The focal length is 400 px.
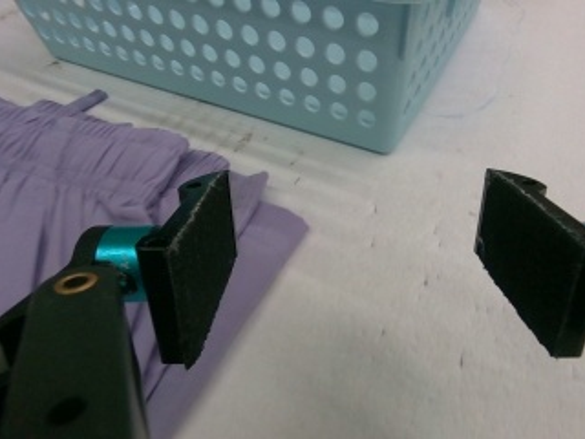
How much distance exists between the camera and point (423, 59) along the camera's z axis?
0.600 feet

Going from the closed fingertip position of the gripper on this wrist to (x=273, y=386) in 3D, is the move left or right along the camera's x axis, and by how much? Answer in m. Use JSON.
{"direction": "left", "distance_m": 0.024}

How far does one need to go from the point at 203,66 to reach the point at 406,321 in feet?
0.56

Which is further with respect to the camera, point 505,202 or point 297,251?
point 297,251

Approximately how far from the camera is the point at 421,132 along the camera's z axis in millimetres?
212

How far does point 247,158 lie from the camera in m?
0.21

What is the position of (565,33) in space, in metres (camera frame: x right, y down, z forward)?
(0.192, -0.131, 0.263)

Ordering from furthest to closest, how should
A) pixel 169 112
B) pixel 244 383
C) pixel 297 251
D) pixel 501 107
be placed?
1. pixel 169 112
2. pixel 501 107
3. pixel 297 251
4. pixel 244 383

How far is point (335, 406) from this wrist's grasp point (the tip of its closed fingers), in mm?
59

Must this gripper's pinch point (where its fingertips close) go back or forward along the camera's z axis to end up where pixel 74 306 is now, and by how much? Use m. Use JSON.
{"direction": "back", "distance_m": 0.045}

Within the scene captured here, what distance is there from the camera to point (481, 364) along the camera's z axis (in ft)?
0.43

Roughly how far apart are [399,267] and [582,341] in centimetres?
8.6

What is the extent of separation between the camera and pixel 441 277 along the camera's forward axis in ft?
0.51

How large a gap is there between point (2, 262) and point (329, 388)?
0.14 metres

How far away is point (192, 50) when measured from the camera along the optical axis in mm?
217

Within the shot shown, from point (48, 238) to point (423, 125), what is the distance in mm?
188

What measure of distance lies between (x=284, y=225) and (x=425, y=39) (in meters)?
0.10

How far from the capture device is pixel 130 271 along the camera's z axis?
8.2cm

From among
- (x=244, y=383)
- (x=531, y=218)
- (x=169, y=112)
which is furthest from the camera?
(x=169, y=112)

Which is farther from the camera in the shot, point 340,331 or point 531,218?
point 340,331

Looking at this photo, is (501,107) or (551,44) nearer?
(501,107)

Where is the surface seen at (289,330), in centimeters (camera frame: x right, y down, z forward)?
(-0.1, 4.2, 15.0)

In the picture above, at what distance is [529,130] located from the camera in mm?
204

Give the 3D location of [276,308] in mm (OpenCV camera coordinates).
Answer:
(-6, 35, 156)

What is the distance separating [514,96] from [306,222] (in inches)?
5.97

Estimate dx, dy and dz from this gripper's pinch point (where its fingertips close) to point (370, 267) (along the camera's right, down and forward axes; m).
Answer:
(0.014, 0.014, 0.051)

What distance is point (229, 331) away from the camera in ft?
0.50
